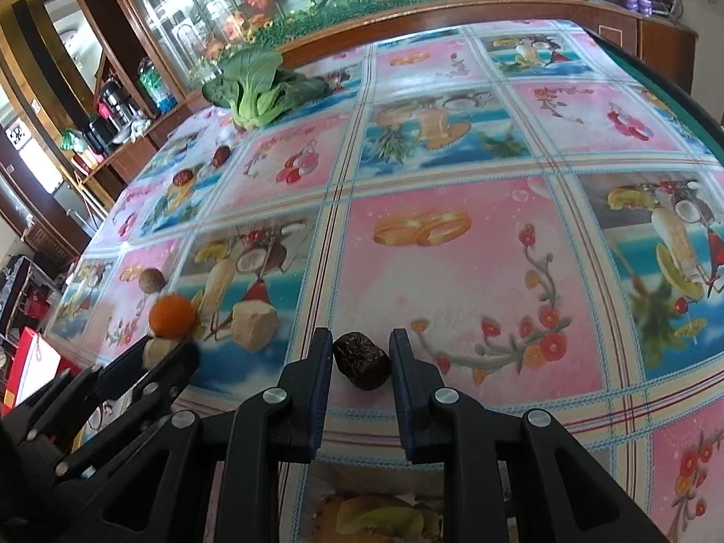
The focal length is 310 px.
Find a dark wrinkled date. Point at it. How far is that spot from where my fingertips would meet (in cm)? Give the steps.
Where the fingertips would meet: pixel (362, 342), depth ≈ 12.9 cm
Dark wrinkled date: pixel (362, 360), depth ≈ 11.3 cm
Ahead = object depth - fingertip depth = 11.3 - 12.9 = -1.6 cm
Right of the fingertips ≈ 0.0 cm
Down from the fingertips ≈ 0.3 cm
Distance = sqrt(ahead^2 + right^2 + down^2) = sqrt((-1.6)^2 + 0.0^2 + 0.3^2) = 1.6 cm
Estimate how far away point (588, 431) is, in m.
0.078
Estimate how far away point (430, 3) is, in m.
0.803
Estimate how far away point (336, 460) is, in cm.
10.6
